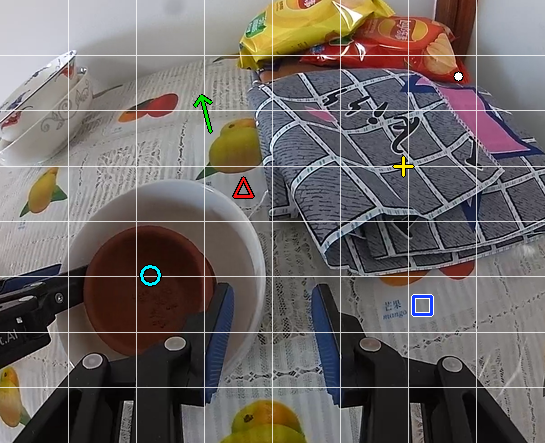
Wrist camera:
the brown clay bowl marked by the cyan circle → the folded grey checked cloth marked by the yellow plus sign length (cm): 17.9
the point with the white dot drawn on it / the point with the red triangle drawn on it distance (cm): 25.6
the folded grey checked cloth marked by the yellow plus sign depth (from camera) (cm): 18.0
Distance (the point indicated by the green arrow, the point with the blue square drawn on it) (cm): 31.8
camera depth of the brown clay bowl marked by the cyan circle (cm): 14.2
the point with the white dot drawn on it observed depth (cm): 21.8
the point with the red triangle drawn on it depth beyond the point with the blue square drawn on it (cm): 6.6
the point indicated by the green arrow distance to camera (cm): 31.1
